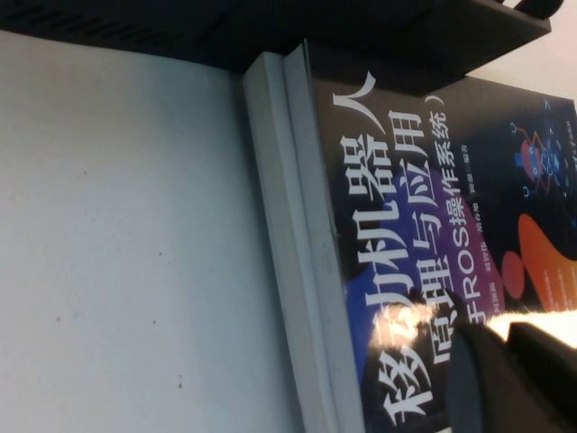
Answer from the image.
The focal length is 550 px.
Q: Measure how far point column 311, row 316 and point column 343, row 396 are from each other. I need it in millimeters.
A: 35
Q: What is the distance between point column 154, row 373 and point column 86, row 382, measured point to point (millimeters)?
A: 26
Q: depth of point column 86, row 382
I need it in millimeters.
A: 199
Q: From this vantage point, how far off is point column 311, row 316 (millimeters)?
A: 231
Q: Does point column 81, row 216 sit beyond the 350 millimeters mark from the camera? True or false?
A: False
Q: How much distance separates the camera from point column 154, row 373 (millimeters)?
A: 215
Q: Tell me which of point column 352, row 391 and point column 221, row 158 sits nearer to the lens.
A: point column 352, row 391
